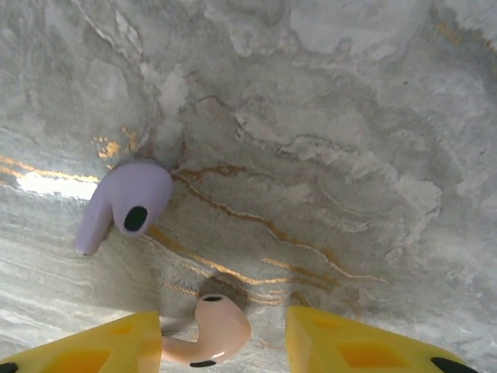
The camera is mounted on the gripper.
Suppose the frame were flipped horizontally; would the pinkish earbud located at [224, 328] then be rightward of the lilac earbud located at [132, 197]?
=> no
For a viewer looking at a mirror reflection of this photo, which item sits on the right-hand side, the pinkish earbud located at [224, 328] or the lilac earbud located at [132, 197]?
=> the lilac earbud
